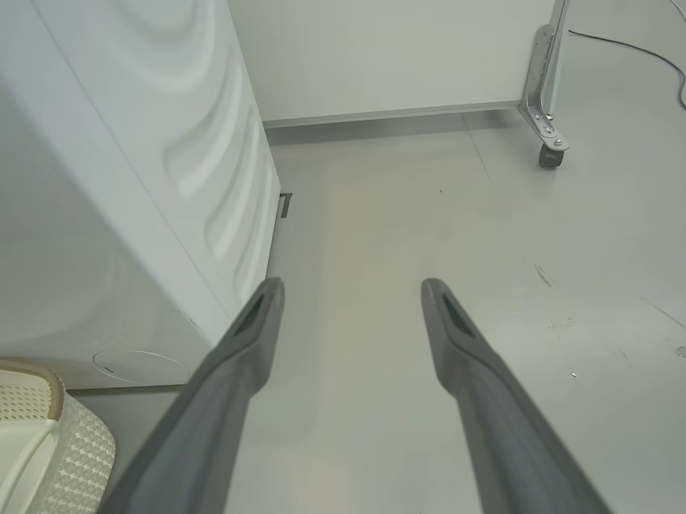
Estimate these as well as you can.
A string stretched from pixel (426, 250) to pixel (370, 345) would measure 21.9cm.
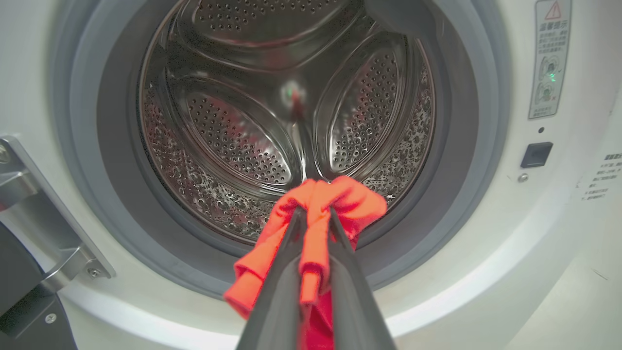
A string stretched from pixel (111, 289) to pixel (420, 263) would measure 32.4cm.
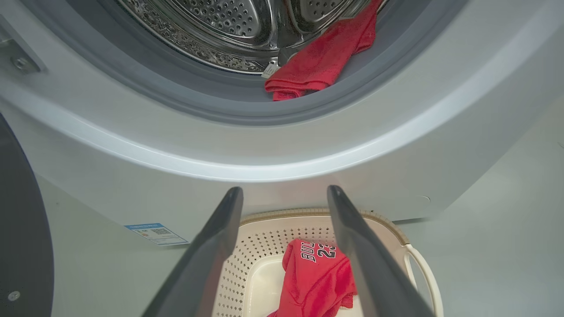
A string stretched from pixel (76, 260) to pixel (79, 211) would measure 9.8cm.
